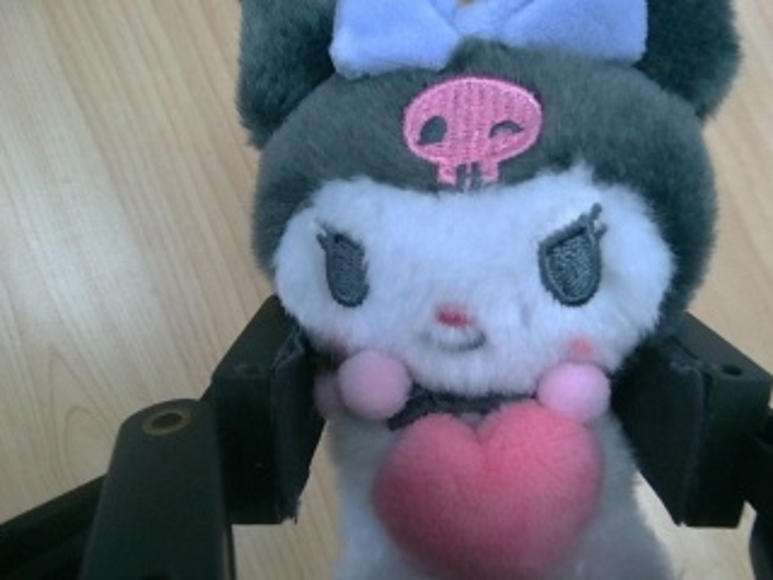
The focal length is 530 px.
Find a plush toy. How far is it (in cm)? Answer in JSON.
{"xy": [484, 199], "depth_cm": 7.0}
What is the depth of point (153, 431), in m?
0.07
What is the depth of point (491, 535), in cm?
6.6
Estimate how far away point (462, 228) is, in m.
0.07
